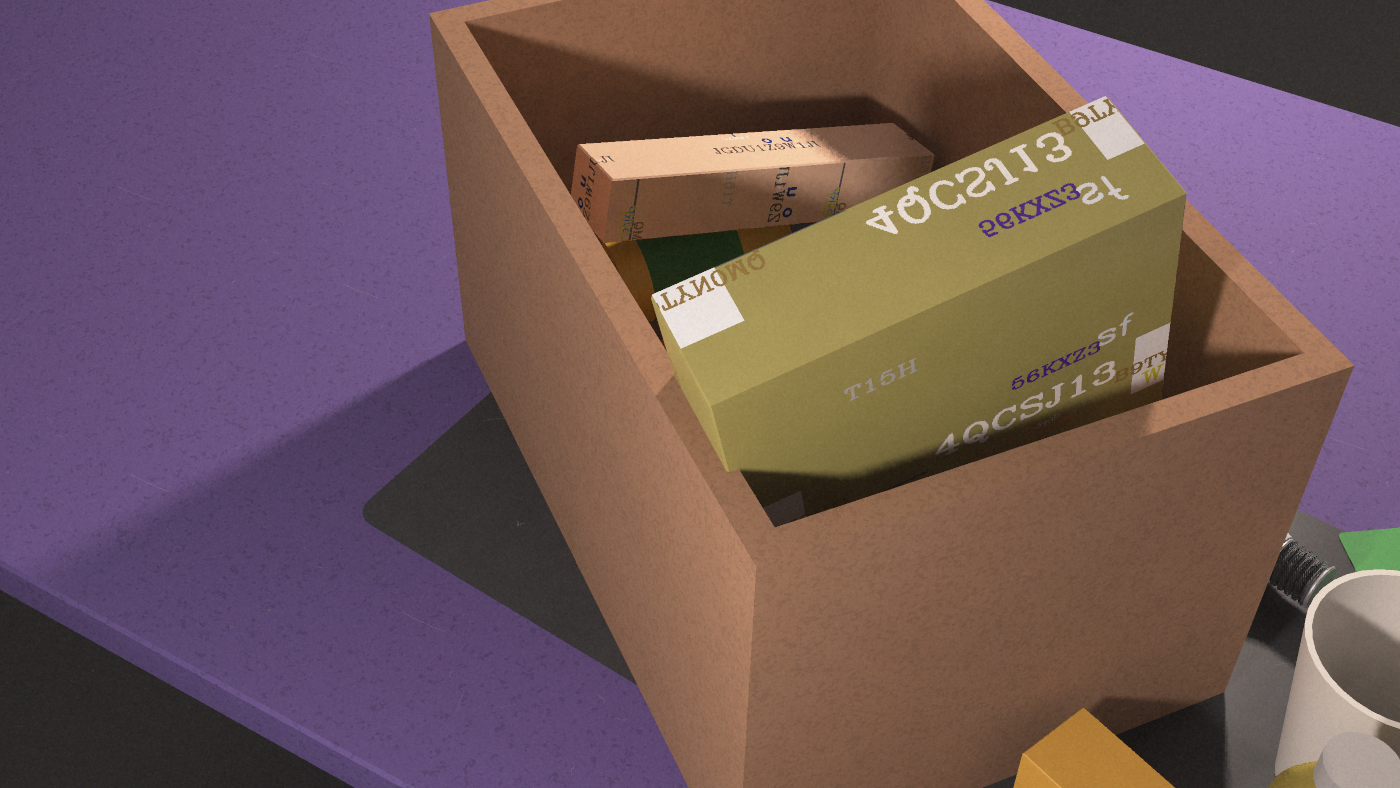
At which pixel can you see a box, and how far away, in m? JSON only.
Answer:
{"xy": [937, 318], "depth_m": 0.605}

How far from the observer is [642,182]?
822 mm

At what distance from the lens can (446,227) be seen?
3.503ft

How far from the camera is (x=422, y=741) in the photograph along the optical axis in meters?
0.801

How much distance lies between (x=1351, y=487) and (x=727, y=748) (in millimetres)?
419

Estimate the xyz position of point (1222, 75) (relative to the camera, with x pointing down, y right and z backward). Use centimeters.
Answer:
(-22.4, 36.7, -119.9)

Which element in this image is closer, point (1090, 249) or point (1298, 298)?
point (1090, 249)

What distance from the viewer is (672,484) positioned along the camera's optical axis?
0.666 m

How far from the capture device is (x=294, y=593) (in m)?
0.862

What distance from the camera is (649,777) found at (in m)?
0.789

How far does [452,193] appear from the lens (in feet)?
2.987

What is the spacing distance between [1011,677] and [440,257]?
47.9 cm

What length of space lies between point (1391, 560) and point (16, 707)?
119.2 centimetres

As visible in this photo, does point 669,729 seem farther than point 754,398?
Yes

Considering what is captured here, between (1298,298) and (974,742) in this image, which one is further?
(1298,298)

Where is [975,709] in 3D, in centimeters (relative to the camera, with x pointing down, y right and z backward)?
(13.6, 11.8, -73.3)

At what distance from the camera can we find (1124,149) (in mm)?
624

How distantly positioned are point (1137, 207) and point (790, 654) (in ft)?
0.681
